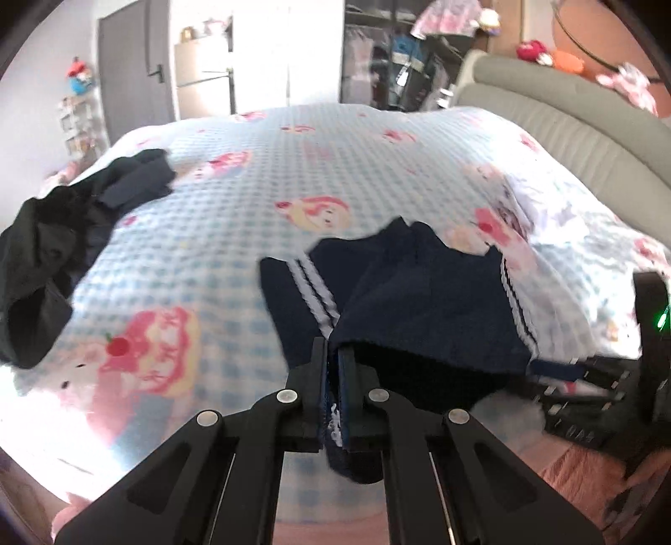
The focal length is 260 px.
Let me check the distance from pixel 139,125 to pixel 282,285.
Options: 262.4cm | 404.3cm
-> 262.4cm
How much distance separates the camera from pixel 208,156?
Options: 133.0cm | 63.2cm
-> 63.2cm
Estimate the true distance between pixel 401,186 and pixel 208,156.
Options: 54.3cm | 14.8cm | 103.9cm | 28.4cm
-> 54.3cm
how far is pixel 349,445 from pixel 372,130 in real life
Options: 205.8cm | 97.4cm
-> 97.4cm
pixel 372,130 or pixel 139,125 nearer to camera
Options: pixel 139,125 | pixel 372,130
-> pixel 372,130
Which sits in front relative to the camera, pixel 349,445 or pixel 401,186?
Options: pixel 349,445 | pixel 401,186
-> pixel 349,445
